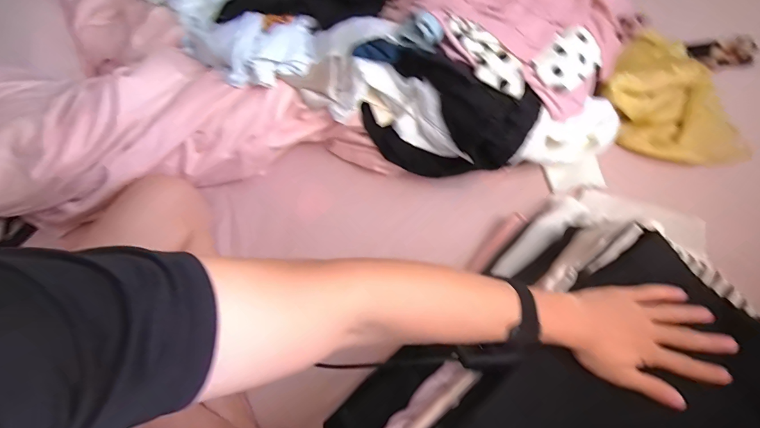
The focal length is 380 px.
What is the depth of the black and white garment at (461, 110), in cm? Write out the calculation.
Edges: (361, 107), (507, 162)
Actual size ~ 25.9 cm
Size in pixels = sqrt((507 - 361)**2 + (162 - 107)**2) = 156 px
Depth = focal length * actual size / size in pixels = 380 * 25.9 / 156 = 63.1 cm
